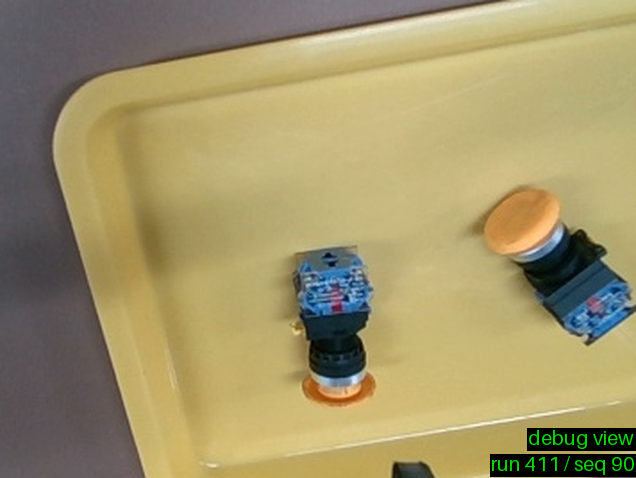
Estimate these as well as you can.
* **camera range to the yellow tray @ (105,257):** 0.321 m
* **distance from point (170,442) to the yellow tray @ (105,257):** 0.119 m
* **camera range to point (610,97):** 0.345 m
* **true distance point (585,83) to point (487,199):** 0.070 m
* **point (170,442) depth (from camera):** 0.376 m
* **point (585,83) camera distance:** 0.341 m
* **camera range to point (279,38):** 0.313 m
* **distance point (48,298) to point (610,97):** 0.296 m
